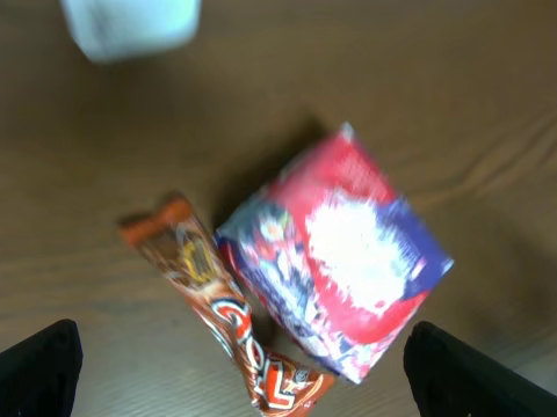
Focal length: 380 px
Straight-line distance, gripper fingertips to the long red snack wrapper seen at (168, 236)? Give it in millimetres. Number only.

162

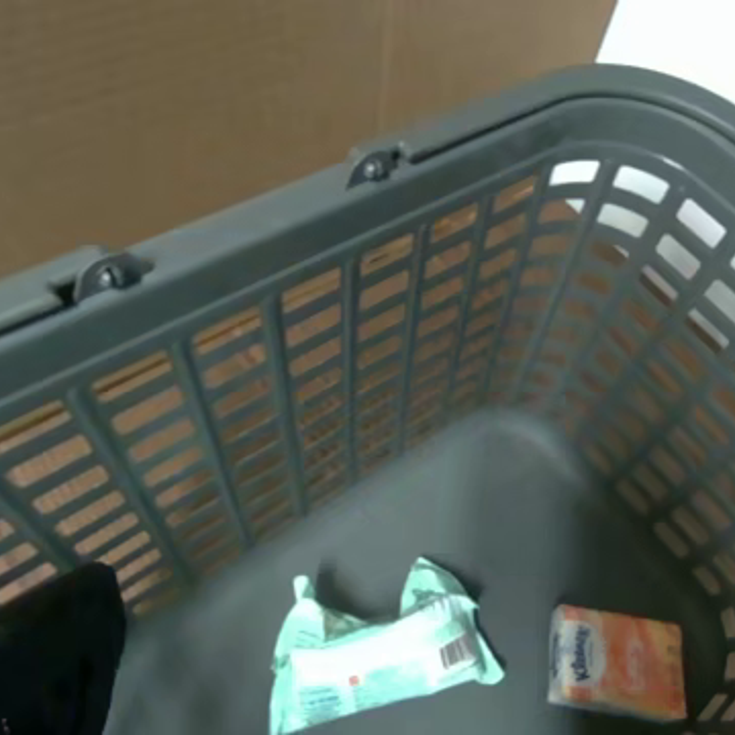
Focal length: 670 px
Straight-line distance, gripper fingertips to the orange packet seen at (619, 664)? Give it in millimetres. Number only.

322

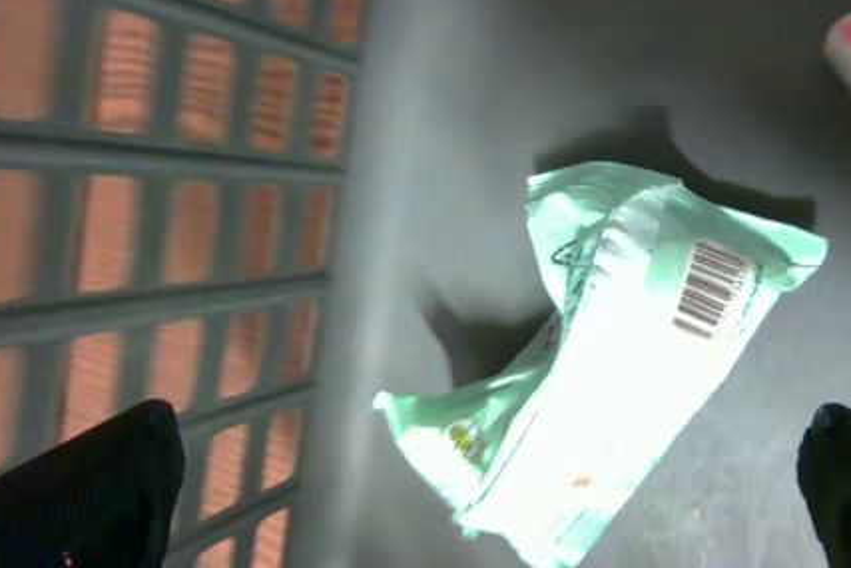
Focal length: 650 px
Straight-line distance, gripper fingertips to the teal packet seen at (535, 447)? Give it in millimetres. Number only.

73

